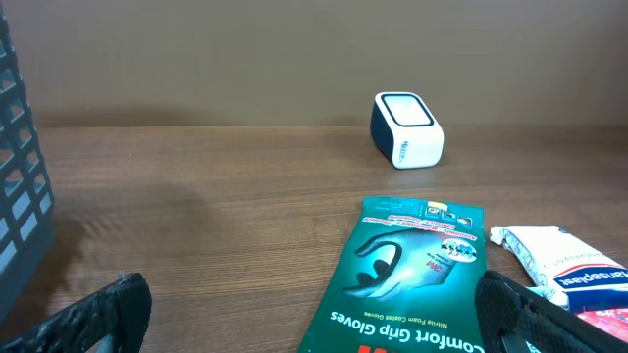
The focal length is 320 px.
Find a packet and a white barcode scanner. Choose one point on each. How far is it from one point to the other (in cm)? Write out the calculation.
Packet: at (397, 305), depth ~ 25.8 cm
White barcode scanner: at (406, 131), depth ~ 47.9 cm
Offset in the image plane ~ 18.6 cm
Depth offset = 47.9 - 25.8 = 22.1 cm
Distance = sqrt(offset in the image plane**2 + depth offset**2) = sqrt(18.6**2 + 22.1**2) = 28.9 cm
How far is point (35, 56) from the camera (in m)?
0.483
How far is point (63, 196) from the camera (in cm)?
38.4
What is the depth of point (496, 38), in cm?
59.7
